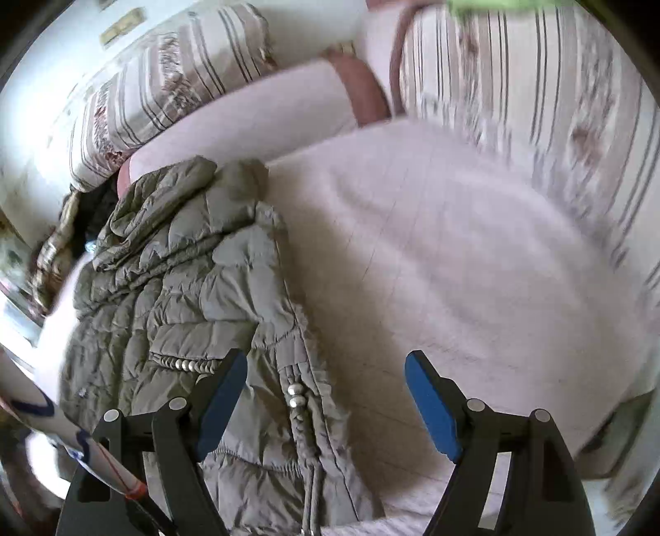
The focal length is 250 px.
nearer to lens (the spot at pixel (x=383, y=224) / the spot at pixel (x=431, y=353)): the spot at pixel (x=431, y=353)
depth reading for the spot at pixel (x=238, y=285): 245 millimeters
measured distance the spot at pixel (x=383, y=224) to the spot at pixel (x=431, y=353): 167 millimeters
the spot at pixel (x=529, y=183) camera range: 259 millimeters
